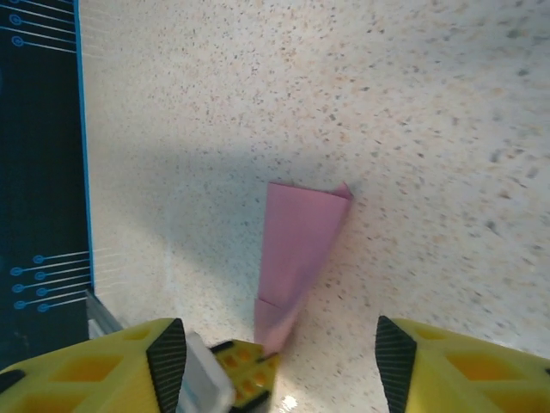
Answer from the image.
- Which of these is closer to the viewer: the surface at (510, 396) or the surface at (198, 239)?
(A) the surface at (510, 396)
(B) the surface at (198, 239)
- (A) the surface at (510, 396)
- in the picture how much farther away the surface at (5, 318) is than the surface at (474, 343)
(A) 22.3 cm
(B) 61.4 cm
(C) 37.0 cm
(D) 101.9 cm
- (B) 61.4 cm
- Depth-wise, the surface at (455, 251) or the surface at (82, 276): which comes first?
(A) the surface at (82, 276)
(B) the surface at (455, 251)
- (B) the surface at (455, 251)
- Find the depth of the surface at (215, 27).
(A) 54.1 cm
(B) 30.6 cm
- (B) 30.6 cm
